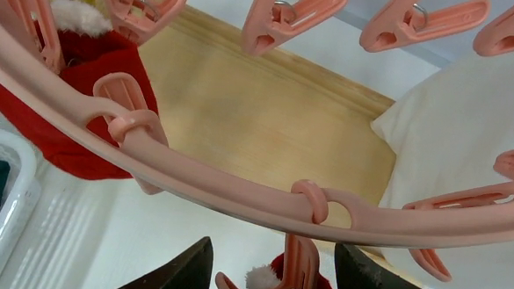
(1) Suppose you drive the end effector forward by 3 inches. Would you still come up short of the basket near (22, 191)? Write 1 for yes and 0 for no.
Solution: 1
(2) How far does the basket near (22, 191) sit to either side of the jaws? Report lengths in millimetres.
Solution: left 264
